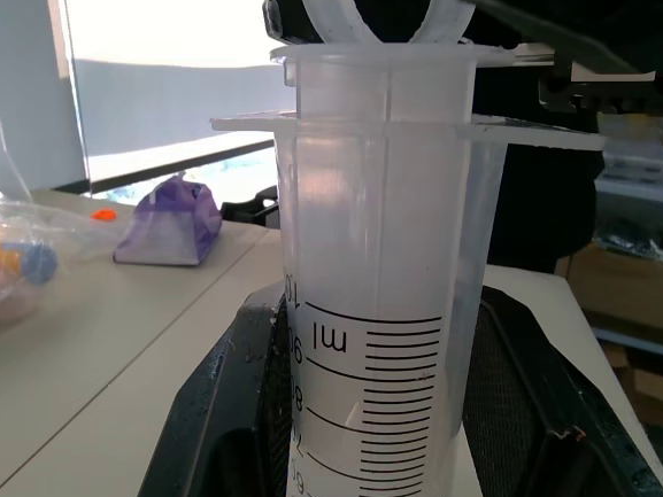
Next: the point at (77, 119) or the point at (56, 264), which is closer to the camera?
The point at (56, 264)
Along the viewing direction, how far away is the point at (59, 408)? Don't use digits.
Three hundred eight millimetres
The point at (379, 491) is how far from the camera? Don't use digits.
Eighty-four millimetres
is the point at (403, 262) further away than 100 millimetres from cam
Return a boolean.
False
Can you see whether the point at (646, 91) or the point at (257, 395) is farther from the camera?
The point at (646, 91)
